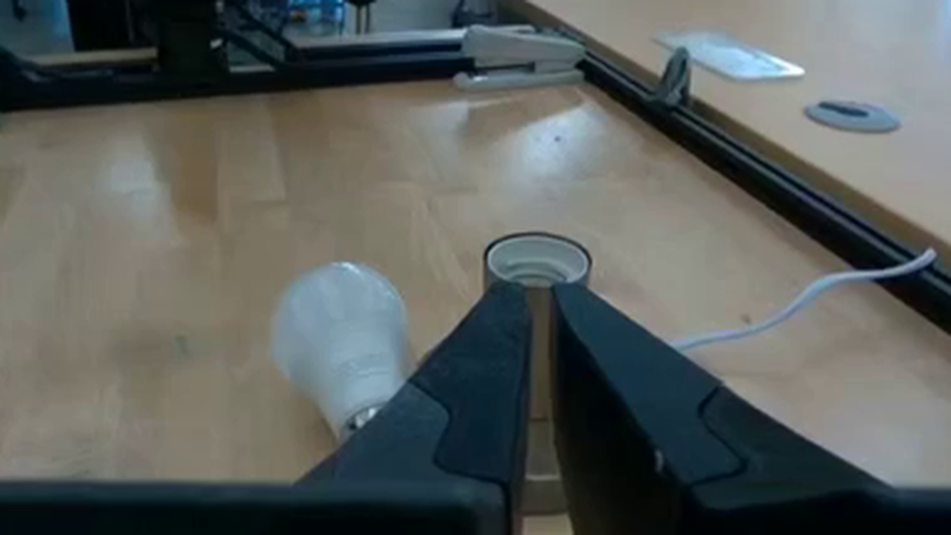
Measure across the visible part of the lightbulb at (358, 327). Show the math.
Actual size ≈ 5.5 cm
Edges: (294, 382), (398, 294)
Size in pixels = √((398 - 294)² + (382 - 294)²) = 136 px
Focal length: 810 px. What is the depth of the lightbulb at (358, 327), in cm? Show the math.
Distance = focal length × actual size / size in pixels = 810 × 5.5 / 136 = 32.8 cm
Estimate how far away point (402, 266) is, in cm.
45.1
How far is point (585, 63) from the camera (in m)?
0.781
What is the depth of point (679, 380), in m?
0.076
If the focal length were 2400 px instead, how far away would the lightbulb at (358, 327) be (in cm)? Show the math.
Distance = focal length × actual size / size in pixels = 2400 × 5.5 / 136 = 97.1 cm
